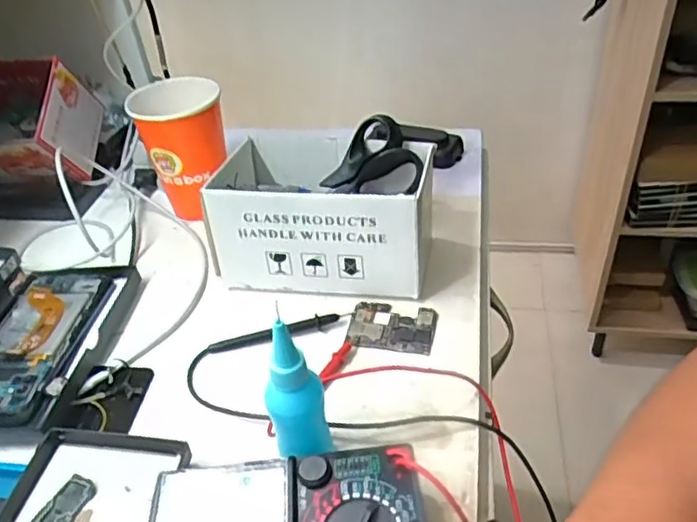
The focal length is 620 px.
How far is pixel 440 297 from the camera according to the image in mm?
514

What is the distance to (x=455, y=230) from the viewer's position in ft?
1.919

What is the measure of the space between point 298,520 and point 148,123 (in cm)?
38.6

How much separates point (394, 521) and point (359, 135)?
13.04 inches

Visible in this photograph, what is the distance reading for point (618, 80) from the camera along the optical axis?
1038mm

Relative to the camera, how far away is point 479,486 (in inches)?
15.22

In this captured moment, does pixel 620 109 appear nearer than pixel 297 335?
No

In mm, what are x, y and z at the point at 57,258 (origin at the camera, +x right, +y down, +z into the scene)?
(-288, -3, 611)

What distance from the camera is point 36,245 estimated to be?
628mm

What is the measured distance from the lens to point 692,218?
1120mm

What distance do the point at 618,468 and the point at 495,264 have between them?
1439 mm

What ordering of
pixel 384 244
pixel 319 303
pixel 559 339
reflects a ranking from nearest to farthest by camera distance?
pixel 384 244
pixel 319 303
pixel 559 339

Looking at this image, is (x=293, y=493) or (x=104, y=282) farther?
(x=104, y=282)

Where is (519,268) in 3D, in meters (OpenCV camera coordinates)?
(0.479, 0.020, 1.730)

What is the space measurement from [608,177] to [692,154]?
0.173m

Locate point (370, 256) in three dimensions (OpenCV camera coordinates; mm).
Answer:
(18, -4, 495)

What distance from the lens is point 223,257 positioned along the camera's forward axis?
538mm

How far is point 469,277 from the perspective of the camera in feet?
1.729

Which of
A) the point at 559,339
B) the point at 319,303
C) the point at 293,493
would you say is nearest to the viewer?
the point at 293,493

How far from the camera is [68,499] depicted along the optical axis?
0.385 meters

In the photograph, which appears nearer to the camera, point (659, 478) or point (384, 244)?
point (659, 478)

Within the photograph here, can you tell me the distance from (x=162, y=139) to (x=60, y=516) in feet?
1.097

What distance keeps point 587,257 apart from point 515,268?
0.366m
